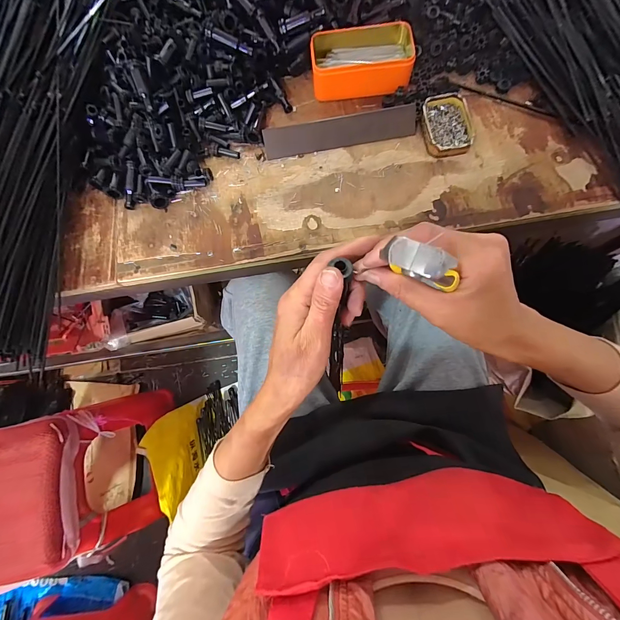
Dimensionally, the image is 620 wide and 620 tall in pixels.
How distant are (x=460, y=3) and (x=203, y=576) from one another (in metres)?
0.787

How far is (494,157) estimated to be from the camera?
1.433ft

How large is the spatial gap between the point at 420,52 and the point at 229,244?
1.317ft

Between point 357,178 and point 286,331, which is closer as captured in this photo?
point 286,331

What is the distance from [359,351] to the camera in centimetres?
107.1

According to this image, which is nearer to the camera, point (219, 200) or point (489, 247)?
point (489, 247)

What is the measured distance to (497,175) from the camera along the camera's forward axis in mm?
432

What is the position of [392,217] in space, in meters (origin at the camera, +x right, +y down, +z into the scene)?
(0.113, -0.127, 0.429)

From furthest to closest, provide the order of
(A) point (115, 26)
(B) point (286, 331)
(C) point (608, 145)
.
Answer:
(A) point (115, 26) > (C) point (608, 145) > (B) point (286, 331)

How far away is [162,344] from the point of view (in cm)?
101.5

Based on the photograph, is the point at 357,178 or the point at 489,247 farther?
the point at 357,178

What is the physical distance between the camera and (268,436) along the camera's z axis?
28.1 cm

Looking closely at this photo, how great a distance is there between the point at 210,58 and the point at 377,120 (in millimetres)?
252

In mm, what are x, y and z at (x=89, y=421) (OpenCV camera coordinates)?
(-529, 266, 752)

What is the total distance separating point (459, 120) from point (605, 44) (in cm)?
19.0

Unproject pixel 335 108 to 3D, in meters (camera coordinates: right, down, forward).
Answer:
(0.039, -0.305, 0.475)

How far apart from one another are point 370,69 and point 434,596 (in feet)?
1.912

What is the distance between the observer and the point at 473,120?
445mm

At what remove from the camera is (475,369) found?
46.0cm

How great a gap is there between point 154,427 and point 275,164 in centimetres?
85.5

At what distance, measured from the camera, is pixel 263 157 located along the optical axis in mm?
461

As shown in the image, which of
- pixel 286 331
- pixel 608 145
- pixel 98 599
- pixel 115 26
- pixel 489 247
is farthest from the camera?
pixel 98 599

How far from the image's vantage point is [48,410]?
1041mm
